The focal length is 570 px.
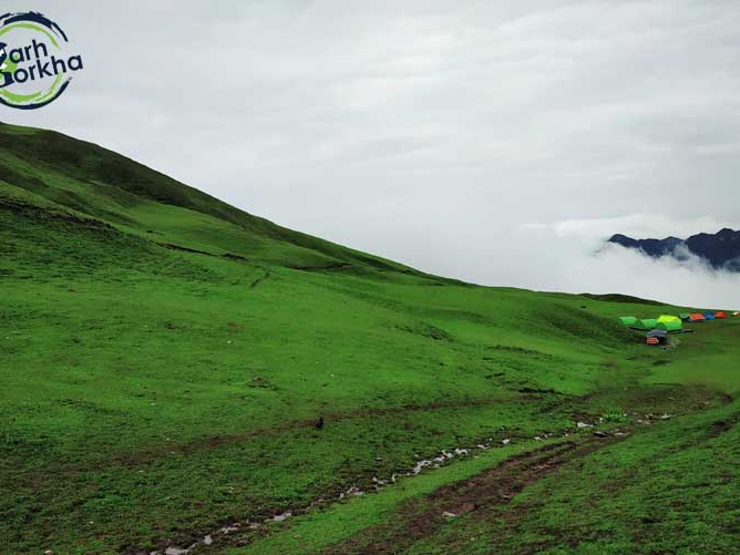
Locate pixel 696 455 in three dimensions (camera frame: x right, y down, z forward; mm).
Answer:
(14687, 8037, 25434)

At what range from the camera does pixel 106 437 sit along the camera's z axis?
2895 centimetres

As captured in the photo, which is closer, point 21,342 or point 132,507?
point 132,507

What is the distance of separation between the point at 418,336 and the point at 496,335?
1455 cm

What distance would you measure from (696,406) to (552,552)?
36.5m

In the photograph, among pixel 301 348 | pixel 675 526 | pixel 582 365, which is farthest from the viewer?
pixel 582 365

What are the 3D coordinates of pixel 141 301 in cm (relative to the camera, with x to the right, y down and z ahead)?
(-2158, 232, 5395)

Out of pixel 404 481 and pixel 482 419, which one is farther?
pixel 482 419

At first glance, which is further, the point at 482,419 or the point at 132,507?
the point at 482,419

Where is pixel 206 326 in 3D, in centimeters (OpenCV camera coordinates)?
(-1432, 429, 5008)

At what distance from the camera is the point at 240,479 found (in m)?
26.9

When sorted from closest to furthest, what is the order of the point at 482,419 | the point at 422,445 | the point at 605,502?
the point at 605,502 < the point at 422,445 < the point at 482,419

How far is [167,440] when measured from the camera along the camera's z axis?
29733 mm

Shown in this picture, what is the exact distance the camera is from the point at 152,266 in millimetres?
68815

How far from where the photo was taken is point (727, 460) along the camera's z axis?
23.6m

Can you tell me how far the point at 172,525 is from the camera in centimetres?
2240

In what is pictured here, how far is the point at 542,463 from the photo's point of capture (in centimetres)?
3005

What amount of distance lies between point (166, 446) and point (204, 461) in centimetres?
242

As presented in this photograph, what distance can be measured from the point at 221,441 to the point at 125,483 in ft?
19.8

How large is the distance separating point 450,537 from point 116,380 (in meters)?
25.4

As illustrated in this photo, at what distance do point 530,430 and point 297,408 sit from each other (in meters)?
16.1

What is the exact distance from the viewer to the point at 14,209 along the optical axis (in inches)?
2715

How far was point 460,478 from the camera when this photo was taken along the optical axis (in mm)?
27899
